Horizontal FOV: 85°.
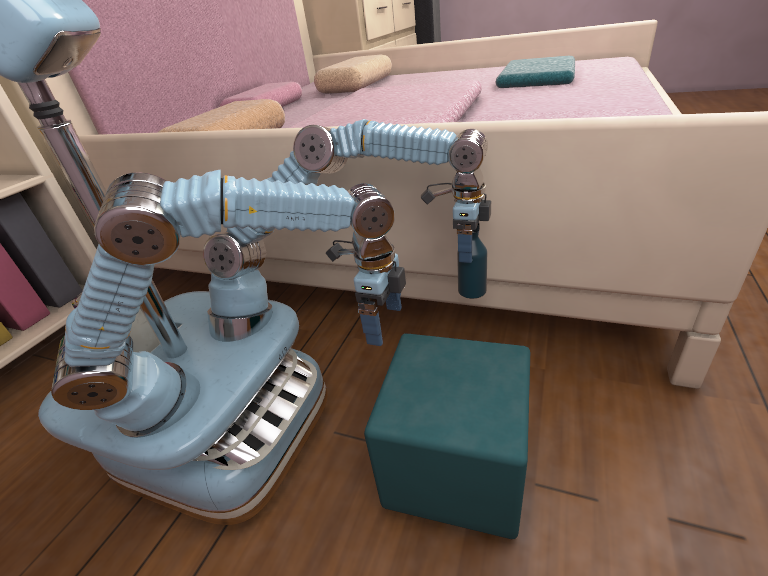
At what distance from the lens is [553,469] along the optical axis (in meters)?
0.98

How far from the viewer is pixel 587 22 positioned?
3.56 m

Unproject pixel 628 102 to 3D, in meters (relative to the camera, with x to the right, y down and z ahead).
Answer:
(0.864, -0.655, 1.473)

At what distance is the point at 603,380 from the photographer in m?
1.17

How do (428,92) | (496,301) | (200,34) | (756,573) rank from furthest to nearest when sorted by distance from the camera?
(200,34)
(428,92)
(496,301)
(756,573)

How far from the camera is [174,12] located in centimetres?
181.6

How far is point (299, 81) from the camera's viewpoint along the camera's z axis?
8.926 ft

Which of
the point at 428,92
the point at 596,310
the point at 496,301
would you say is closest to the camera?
the point at 596,310

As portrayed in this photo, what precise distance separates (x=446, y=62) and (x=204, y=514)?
268.2cm

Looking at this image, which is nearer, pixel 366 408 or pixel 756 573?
pixel 756 573

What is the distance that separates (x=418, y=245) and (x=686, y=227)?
1.995 ft

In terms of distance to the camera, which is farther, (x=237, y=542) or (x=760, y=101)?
(x=760, y=101)

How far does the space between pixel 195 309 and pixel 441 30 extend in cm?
392.0

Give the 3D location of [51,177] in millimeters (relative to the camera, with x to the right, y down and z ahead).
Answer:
(-1078, -358, 1352)

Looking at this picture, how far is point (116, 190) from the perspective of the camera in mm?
537

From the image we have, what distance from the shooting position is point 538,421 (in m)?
1.09

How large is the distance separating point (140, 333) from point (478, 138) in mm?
896

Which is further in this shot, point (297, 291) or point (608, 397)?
point (297, 291)

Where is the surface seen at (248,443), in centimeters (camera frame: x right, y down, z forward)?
(-30.1, 34.6, 92.7)

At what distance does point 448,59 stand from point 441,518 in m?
2.60

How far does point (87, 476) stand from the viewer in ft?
3.66

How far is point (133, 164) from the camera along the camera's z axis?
1.36m

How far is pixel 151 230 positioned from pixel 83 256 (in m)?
1.25
